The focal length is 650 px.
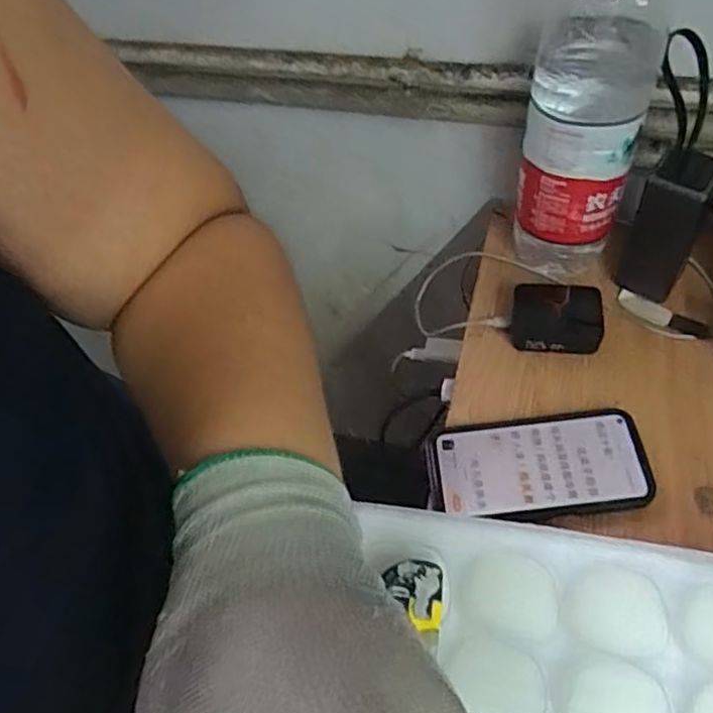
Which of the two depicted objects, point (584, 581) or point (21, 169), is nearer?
point (21, 169)

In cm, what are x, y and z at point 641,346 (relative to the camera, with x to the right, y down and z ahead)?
(25.4, -0.9, 55.5)

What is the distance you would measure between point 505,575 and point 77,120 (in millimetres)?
296

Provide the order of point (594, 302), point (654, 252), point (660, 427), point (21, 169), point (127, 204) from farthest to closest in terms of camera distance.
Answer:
1. point (654, 252)
2. point (594, 302)
3. point (660, 427)
4. point (127, 204)
5. point (21, 169)

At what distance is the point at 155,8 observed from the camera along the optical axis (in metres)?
0.627

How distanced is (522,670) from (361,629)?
208 mm

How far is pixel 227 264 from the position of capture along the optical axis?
0.995 ft

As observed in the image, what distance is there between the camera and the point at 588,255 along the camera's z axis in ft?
2.007

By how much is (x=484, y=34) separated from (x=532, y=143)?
0.231 m

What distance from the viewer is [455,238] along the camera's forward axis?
748 millimetres

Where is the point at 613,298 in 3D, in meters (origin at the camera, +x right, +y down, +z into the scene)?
(0.240, -0.055, 0.583)

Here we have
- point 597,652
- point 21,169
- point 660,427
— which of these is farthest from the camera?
point 660,427

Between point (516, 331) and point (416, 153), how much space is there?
20.9 cm

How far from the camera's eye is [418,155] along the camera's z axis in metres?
0.637

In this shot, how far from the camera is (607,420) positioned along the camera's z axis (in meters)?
0.499

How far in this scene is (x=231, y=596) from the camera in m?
0.169

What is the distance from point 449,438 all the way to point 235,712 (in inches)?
14.80

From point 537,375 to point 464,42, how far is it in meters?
0.387

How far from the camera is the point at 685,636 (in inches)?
12.62

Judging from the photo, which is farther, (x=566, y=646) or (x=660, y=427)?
(x=660, y=427)

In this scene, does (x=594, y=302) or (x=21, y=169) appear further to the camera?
(x=594, y=302)

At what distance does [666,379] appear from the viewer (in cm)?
53.2

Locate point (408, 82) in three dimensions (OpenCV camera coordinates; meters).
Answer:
(0.048, -0.245, 0.575)
